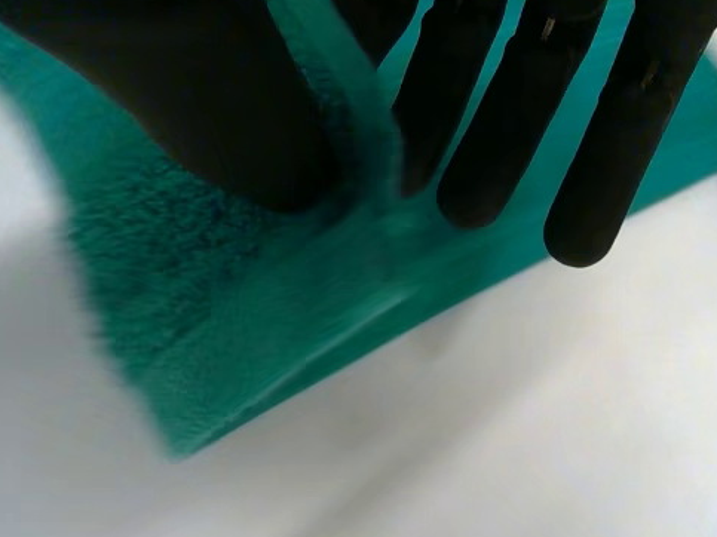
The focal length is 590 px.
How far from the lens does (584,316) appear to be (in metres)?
0.224

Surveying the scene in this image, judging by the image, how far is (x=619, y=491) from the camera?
212mm

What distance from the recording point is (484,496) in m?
0.201

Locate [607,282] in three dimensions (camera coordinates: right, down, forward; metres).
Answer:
(0.100, 0.006, 0.229)

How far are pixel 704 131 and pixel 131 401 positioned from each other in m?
0.263

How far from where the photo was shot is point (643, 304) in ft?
0.757

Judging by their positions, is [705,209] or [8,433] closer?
[8,433]

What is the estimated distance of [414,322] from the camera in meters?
0.200

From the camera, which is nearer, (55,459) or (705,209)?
(55,459)

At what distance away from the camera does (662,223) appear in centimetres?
23.9

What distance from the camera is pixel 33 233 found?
18.0 cm

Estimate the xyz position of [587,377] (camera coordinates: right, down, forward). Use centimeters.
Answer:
(8.6, 4.1, 21.6)

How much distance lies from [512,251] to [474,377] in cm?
4.8

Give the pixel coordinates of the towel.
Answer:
(223, 294)

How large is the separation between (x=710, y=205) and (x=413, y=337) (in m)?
0.153

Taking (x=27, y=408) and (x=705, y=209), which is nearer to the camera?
(x=27, y=408)

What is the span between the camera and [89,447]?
17.6 centimetres

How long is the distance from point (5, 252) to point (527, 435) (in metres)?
0.179
